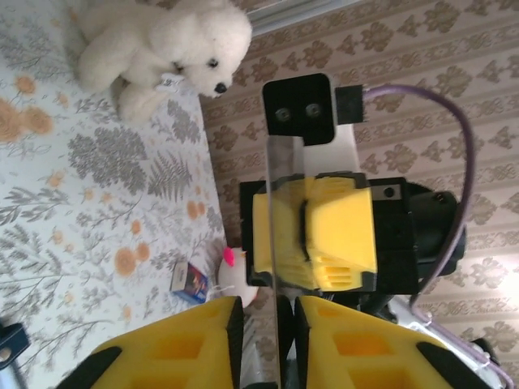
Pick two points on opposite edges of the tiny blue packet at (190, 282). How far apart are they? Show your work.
True size ~ 5.5 cm
Opposite edges: (181, 298), (198, 269)
Size in pixels = sqrt((198 - 181)**2 + (298 - 269)**2) = 34 px
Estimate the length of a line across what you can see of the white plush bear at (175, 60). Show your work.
True size ~ 21.1 cm
Opposite edges: (79, 60), (242, 60)
Size in pixels = 242 - 79 = 163 px
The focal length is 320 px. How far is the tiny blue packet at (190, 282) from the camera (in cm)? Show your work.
Distance = focal length * true size / size in pixels = 320 * 5.5 / 34 = 51.8 cm
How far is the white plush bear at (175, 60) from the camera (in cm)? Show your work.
Distance = focal length * true size / size in pixels = 320 * 21.1 / 163 = 41.4 cm
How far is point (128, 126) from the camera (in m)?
0.49
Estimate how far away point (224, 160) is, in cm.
83.2
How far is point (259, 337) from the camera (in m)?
0.83
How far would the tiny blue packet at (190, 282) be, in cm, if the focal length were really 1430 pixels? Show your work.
Distance = focal length * true size / size in pixels = 1430 * 5.5 / 34 = 231.3 cm
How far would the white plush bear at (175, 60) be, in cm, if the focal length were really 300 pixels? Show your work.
Distance = focal length * true size / size in pixels = 300 * 21.1 / 163 = 38.8 cm
